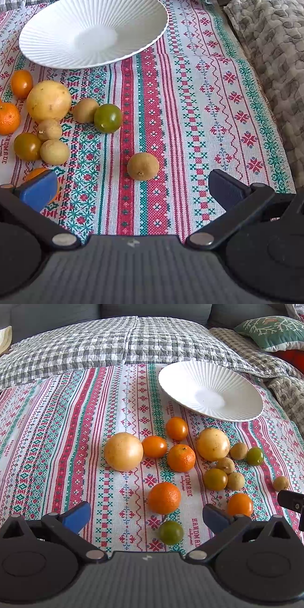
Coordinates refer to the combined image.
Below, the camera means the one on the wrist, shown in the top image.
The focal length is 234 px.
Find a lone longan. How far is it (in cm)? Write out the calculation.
Pixel: (143, 166)
Edge pixels: (126, 166), (159, 166)
Size in the image = 159 - 126 = 33 px
Physical size ≈ 2.9 cm
Distance from the camera = focal length × physical size / size in the image = 234 × 2.9 / 33 = 20.6 cm
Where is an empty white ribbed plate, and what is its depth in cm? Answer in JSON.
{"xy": [93, 28], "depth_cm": 34.5}
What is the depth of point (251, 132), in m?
0.222
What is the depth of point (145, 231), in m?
0.175
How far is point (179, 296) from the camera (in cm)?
3.7
